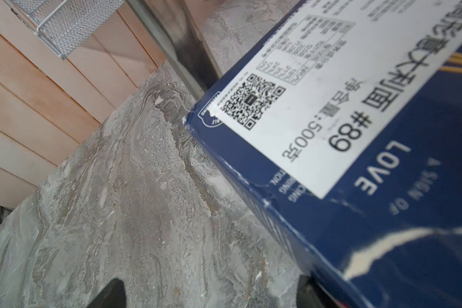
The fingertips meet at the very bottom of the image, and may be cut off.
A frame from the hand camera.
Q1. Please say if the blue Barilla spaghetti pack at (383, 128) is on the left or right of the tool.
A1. Right

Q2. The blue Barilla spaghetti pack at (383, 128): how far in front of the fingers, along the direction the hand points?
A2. Approximately 0.3in

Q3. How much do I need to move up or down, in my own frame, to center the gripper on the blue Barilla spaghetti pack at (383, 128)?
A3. Up 2.4in

